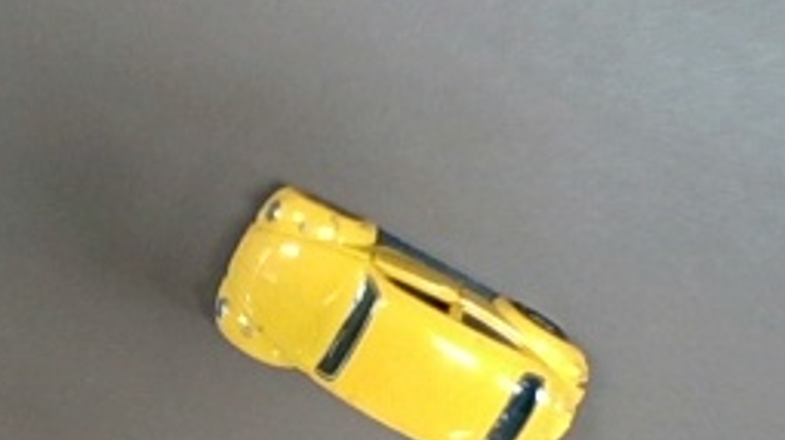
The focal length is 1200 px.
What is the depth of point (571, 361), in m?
0.311
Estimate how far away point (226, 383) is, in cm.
34.5
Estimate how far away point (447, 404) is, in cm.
29.9
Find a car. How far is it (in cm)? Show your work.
Location: (404, 336)
Opposite edges: (234, 249), (568, 426)
Apparent span = √((568 - 234)² + (426 - 249)²) = 378 px
True span ≈ 9.8 cm
Depth = focal length · true span / apparent span = 1200 · 9.8 / 378 = 31.1 cm
